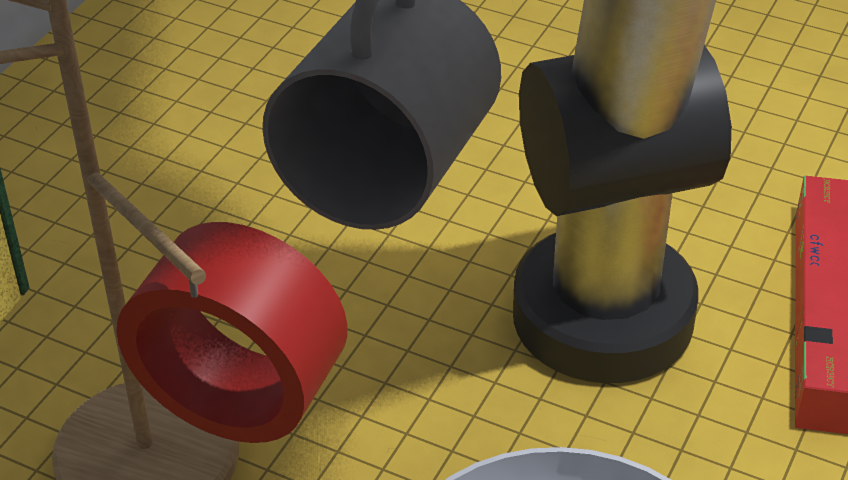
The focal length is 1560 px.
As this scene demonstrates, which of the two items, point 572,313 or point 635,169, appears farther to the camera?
point 572,313

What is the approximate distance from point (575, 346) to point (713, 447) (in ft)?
0.33

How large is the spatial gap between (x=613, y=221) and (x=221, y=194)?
12.62 inches

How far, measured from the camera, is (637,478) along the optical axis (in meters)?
0.83

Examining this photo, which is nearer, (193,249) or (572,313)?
(193,249)

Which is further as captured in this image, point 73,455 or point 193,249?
point 73,455

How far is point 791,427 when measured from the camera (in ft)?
3.08

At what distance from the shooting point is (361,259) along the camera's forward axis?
1050mm

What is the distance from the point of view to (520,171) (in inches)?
43.93

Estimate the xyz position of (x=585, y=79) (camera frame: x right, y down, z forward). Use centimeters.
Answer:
(8.7, -8.6, 84.3)

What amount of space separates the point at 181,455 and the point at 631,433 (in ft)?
0.88

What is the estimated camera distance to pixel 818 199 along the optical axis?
1.03 m

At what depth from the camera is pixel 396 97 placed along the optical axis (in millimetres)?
727

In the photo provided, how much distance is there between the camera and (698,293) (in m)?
0.98

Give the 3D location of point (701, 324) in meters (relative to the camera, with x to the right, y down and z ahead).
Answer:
(0.178, 0.054, 1.003)

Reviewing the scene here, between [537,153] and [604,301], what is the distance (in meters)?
0.11

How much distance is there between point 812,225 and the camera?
3.333 ft

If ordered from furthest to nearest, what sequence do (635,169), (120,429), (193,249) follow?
(120,429), (635,169), (193,249)

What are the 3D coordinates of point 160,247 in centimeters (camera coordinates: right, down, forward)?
(-11.7, 0.3, 69.6)

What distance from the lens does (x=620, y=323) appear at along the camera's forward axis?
0.96 m

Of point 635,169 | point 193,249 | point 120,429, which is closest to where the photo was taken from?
point 193,249

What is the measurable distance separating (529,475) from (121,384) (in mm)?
265

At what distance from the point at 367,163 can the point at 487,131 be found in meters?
0.34
